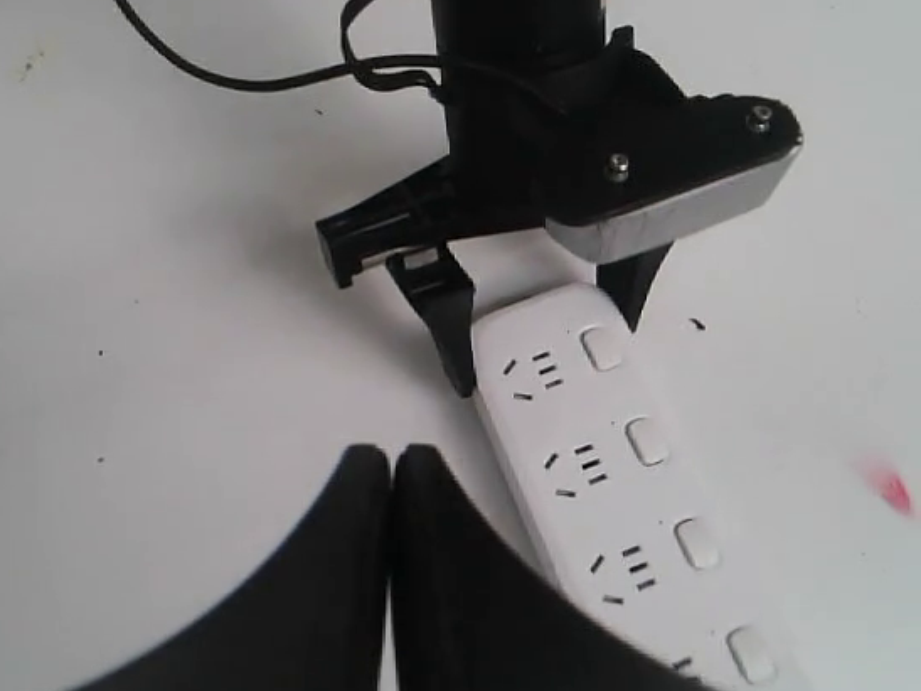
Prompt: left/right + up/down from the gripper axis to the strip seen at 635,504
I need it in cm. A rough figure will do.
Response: 10 right / 11 down

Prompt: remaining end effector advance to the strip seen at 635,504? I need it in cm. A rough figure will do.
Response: 18

